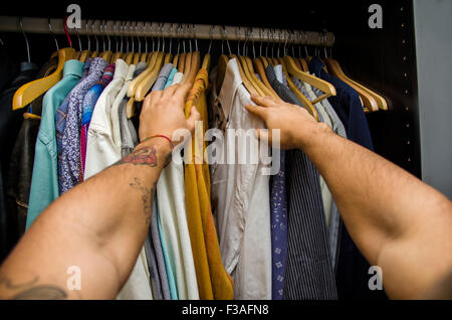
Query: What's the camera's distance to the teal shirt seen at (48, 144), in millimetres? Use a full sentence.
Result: The camera sees the teal shirt seen at (48, 144) at a depth of 747mm.
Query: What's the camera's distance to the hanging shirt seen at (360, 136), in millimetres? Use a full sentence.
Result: The camera sees the hanging shirt seen at (360, 136) at a depth of 806mm.
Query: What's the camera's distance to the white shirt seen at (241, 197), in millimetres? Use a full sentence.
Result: The camera sees the white shirt seen at (241, 197) at a depth of 778mm.
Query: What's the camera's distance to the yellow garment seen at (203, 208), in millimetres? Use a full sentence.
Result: The camera sees the yellow garment seen at (203, 208) at a depth of 758mm.
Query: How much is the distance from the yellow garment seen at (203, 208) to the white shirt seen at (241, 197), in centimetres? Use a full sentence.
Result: As the crow flies, the yellow garment seen at (203, 208) to the white shirt seen at (241, 197) is 10.9cm.
